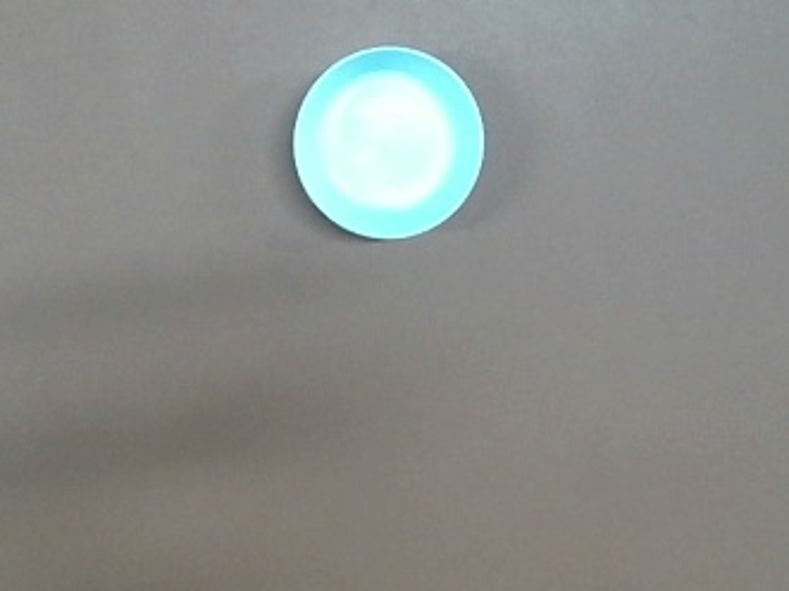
**Question:** please estimate depth for the blue bowl
Tell me briefly.
**Answer:** 61.4 cm.

**Question:** How wide is the blue bowl, so I know how far to open the claw? Tell me briefly.
**Answer:** About 12.5 cm across.

